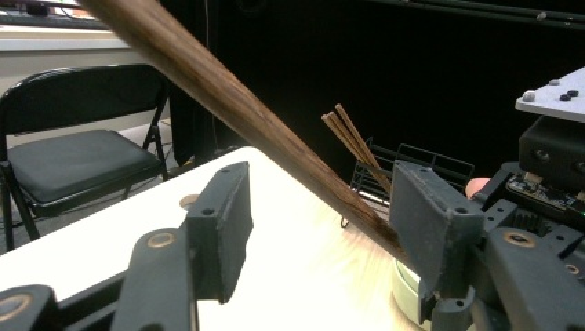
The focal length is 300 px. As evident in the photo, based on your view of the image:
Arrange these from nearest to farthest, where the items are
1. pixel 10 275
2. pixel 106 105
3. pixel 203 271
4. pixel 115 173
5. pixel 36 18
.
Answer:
1. pixel 203 271
2. pixel 10 275
3. pixel 106 105
4. pixel 115 173
5. pixel 36 18

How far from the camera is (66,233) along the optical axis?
407 millimetres

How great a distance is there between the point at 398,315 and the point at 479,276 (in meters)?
0.357

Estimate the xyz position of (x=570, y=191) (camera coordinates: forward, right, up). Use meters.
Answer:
(0.169, 0.157, -0.015)

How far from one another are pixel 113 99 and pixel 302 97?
72.7 cm

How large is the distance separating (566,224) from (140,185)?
173.0 centimetres

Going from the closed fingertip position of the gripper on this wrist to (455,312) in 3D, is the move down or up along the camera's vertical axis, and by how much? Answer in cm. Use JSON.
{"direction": "down", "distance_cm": 5.6}

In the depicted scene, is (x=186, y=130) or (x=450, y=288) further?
(x=186, y=130)

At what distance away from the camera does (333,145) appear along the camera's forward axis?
1.309 metres

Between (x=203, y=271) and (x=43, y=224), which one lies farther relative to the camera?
(x=43, y=224)

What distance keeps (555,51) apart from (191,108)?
4.720ft

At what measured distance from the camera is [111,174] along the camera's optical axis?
94.4cm

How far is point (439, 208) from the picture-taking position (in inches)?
2.94

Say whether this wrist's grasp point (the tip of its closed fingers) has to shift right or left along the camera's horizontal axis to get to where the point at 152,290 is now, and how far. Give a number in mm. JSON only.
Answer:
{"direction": "left", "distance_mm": 34}

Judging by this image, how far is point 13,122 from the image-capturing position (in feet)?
2.257

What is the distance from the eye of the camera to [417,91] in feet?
3.463

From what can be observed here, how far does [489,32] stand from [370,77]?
387 millimetres

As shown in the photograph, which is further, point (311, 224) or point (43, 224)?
point (43, 224)

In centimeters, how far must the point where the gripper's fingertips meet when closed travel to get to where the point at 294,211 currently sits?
42.0

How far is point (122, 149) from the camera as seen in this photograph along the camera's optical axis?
107.7 cm

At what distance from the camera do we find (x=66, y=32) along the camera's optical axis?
1.233 metres

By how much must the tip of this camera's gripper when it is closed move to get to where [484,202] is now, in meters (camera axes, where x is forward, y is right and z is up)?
(0.071, 0.109, -0.015)

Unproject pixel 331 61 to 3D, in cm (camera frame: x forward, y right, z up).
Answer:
(118.9, 15.3, 41.4)

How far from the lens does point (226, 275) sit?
0.075m

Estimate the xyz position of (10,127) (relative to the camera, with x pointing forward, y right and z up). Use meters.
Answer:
(0.693, -0.660, 0.088)

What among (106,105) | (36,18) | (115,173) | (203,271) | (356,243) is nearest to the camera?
(203,271)

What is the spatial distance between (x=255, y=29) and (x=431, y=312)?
1.393 m
